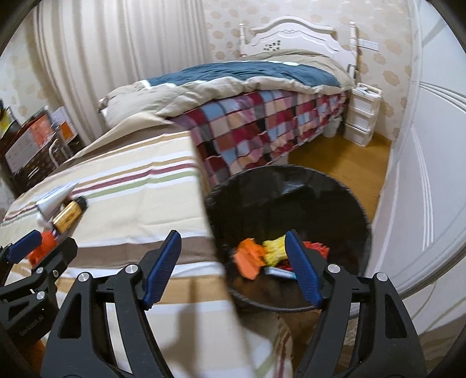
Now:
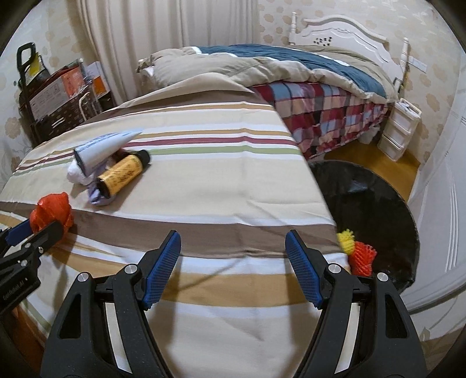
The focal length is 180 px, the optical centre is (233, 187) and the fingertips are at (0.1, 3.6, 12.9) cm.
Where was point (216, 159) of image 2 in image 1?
[126, 194]
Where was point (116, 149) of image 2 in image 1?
[64, 198]
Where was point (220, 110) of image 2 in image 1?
[141, 148]
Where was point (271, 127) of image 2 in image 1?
[176, 154]
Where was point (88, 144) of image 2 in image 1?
[44, 198]
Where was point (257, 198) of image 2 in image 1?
[145, 222]
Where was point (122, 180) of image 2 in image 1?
[67, 221]
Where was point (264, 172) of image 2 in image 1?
[155, 199]
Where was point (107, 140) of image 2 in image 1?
[56, 192]
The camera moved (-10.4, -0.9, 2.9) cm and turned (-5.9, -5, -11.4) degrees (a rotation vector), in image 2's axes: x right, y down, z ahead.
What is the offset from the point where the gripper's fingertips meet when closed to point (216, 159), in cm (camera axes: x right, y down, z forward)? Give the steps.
In image 1: (126, 194)
Lens distortion: too large to triangulate
Estimated depth ≈ 19.2 cm
Right of the camera = (x - centre x) * depth / focal length = (216 - 233) * 19.2 / 180 = -1.8 cm
Down from the camera = (y - centre y) * depth / focal length = (159 - 187) * 19.2 / 180 = -3.0 cm
From the fingertips = (right, down, depth) - fingertips = (-1.8, -3.0, 19.2) - (0.1, 3.6, 12.9) = (-1.9, -6.6, 6.3) cm
Is that point where the fingertips would close? no
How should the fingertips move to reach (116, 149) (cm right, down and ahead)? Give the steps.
In image 1: (64, 198)
Lens distortion: too large to triangulate
Estimated depth ≈ 16.6 cm
Right of the camera ≈ -13.0 cm
Down from the camera ≈ -4.3 cm
From the fingertips = (right, down, depth) - fingertips = (-13.0, -4.3, 16.6) - (0.1, 3.6, 12.9) = (-13.1, -7.9, 3.7) cm
Is that point where the fingertips would close? no
